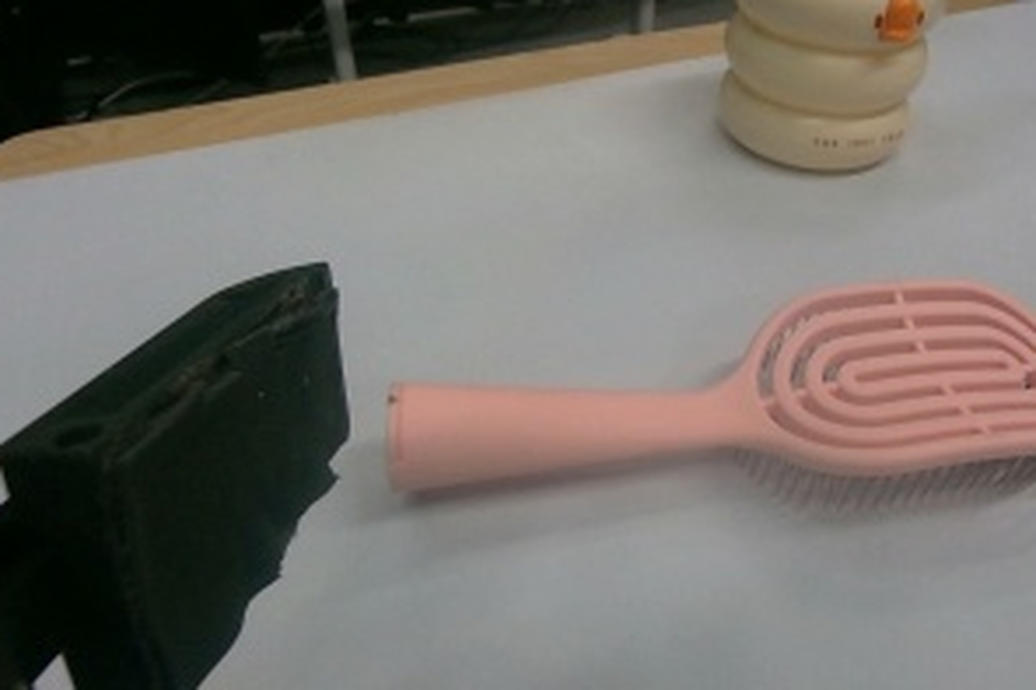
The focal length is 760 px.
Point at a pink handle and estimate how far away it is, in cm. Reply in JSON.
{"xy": [474, 436], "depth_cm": 20.1}
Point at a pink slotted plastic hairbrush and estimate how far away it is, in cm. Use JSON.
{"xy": [897, 387], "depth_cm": 22.4}
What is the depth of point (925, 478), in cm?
23.9
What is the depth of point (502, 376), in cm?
26.3
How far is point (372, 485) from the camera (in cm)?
22.6
